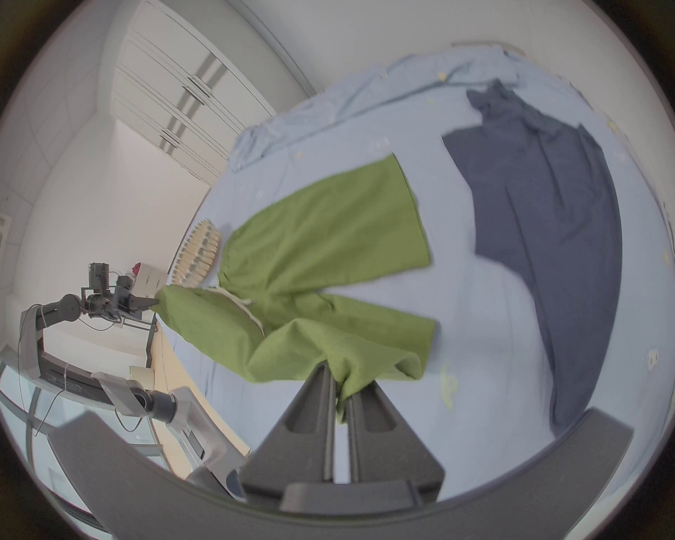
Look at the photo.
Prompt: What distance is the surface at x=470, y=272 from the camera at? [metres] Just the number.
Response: 0.195

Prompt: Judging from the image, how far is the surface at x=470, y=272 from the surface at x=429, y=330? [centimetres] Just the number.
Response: 9.0

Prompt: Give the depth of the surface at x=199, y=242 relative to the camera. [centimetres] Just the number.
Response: 64.7

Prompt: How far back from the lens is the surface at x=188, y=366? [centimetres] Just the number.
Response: 41.9

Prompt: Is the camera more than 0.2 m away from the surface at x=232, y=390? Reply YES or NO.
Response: YES

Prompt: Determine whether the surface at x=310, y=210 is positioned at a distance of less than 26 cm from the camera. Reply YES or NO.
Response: NO

